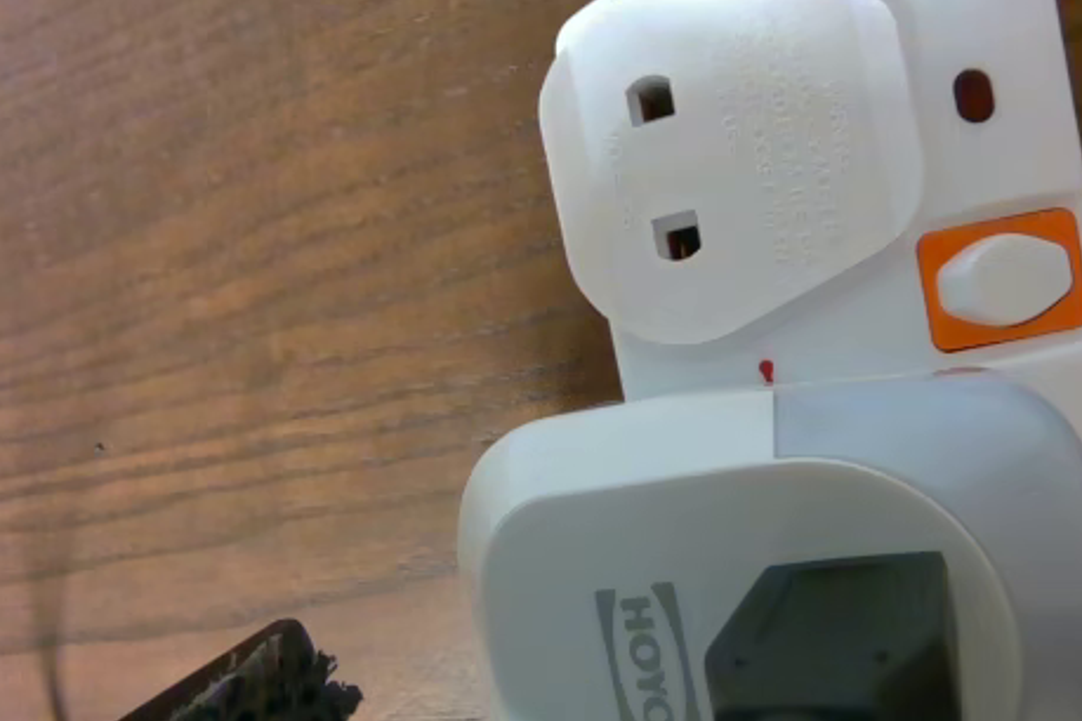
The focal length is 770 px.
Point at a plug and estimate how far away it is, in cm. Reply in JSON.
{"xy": [731, 109], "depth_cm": 9.7}
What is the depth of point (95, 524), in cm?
16.9
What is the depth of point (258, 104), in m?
0.149
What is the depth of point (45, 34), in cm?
16.2
